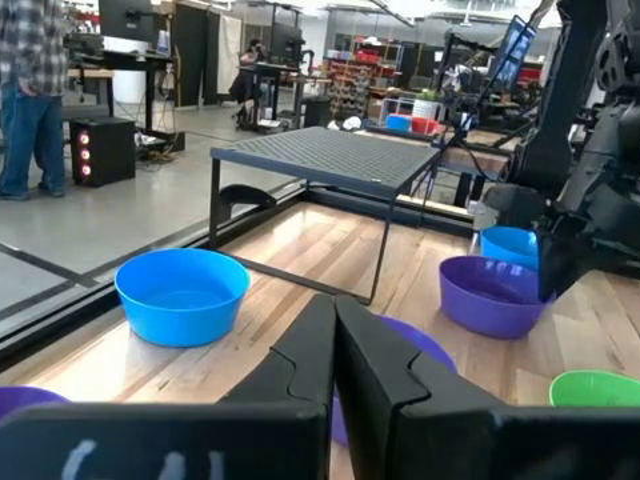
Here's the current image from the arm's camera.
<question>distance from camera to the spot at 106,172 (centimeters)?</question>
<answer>approximately 282.6cm</answer>
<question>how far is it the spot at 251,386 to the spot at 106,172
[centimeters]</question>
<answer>approximately 314.7cm</answer>
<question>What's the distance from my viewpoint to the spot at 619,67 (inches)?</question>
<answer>approximately 15.9in</answer>
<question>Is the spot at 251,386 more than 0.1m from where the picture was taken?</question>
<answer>no</answer>
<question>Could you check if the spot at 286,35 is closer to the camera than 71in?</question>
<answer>no</answer>
